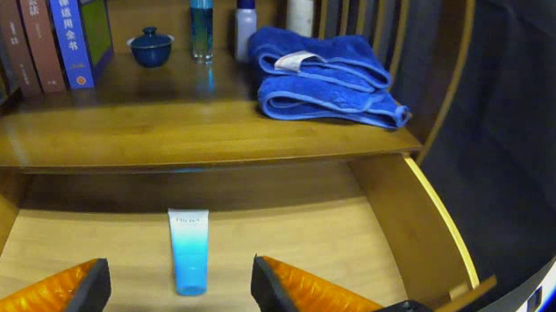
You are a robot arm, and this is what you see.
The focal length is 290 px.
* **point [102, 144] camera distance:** 0.26 m
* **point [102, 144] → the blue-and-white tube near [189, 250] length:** 0.16 m
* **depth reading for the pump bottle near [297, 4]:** 0.43 m
